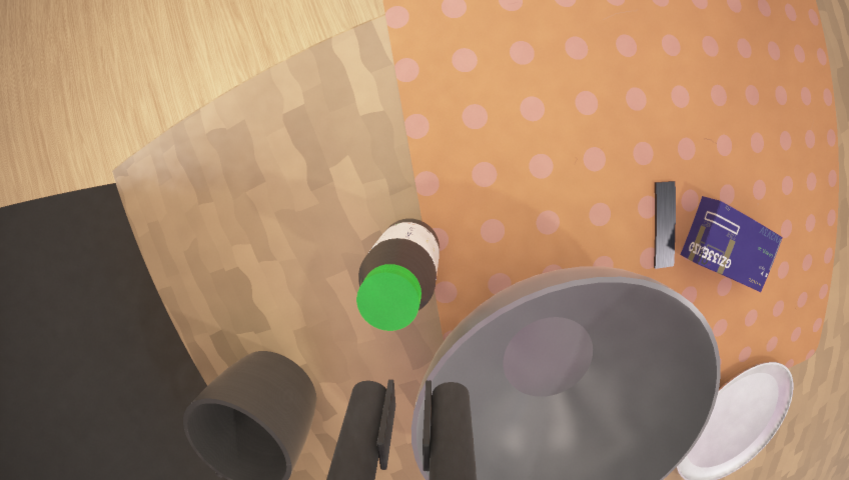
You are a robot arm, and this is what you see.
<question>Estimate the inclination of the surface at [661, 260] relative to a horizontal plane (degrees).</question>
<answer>2°</answer>
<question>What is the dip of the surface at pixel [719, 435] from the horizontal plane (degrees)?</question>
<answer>0°</answer>
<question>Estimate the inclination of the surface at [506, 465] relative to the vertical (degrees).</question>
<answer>33°</answer>
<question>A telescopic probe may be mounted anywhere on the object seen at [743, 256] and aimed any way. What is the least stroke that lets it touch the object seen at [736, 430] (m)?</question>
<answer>0.092 m</answer>
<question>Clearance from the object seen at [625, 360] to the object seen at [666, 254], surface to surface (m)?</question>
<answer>0.044 m</answer>
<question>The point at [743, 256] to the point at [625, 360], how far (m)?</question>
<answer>0.128 m</answer>
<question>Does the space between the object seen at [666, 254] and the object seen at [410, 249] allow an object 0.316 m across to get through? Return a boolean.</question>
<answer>false</answer>
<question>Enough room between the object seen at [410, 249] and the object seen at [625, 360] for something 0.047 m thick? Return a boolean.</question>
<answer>false</answer>
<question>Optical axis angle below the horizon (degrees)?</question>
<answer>76°</answer>
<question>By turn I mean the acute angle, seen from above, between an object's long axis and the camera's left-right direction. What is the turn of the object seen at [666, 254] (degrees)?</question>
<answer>83°</answer>
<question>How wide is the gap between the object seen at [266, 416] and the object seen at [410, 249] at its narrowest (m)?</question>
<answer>0.118 m</answer>
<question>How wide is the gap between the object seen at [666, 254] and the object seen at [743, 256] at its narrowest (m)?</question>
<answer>0.007 m</answer>
